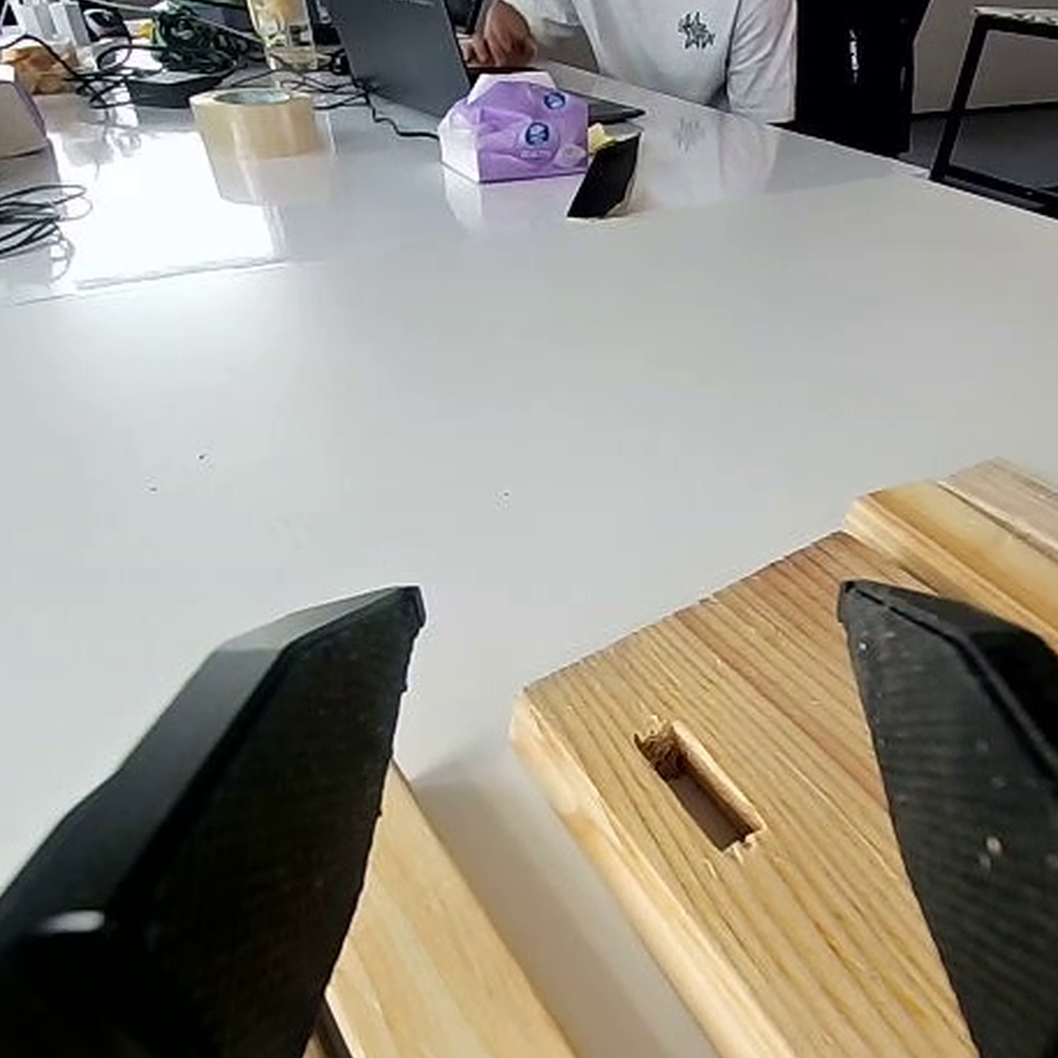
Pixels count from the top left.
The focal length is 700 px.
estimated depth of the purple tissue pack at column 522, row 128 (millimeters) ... 635
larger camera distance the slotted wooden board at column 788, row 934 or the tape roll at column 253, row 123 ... tape roll
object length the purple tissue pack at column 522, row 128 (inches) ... 5.5
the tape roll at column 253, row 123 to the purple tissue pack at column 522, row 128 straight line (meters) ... 0.267
